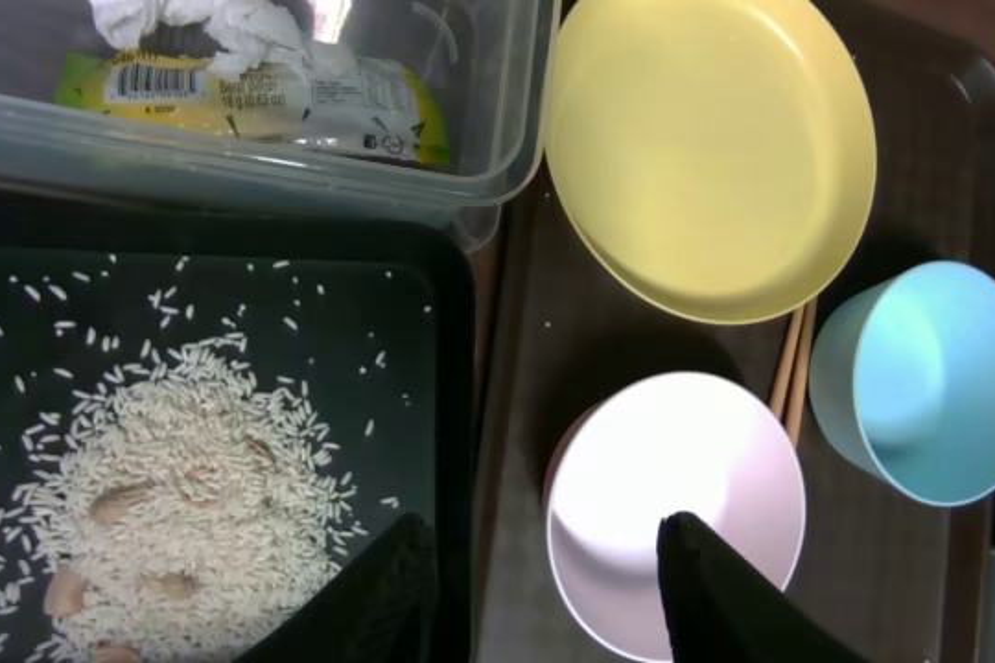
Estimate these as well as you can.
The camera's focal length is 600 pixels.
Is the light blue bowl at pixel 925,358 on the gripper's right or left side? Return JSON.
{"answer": "right"}
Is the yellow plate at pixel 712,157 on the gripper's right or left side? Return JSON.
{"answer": "right"}
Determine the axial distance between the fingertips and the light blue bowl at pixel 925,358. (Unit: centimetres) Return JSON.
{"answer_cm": 22.4}
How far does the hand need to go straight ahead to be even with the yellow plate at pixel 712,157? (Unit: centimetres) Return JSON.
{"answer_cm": 24.7}
